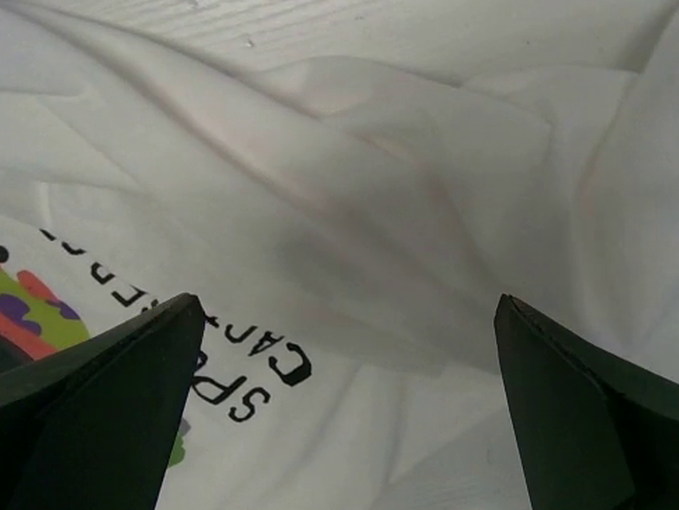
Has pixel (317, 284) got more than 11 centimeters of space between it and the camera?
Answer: Yep.
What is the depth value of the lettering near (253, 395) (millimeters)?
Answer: 268 millimeters from the camera.
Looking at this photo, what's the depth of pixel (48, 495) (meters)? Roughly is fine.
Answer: That's 0.08 meters.
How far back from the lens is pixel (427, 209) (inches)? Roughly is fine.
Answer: The camera is 9 inches from pixel (427, 209).
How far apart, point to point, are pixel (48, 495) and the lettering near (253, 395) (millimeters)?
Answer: roughly 188 millimeters
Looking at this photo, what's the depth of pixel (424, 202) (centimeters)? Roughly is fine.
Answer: It's 22 centimeters away.
